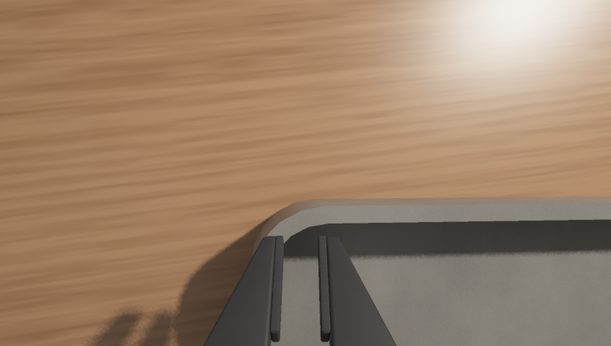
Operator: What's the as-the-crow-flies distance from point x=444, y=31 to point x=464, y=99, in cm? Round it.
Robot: 4cm
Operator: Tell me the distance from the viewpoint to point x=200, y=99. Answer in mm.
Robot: 188mm
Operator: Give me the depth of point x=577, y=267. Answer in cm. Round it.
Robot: 21cm
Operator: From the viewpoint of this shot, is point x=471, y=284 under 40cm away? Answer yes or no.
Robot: Yes
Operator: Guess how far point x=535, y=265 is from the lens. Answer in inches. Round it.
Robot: 8in
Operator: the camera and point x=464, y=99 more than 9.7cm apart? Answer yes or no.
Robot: Yes
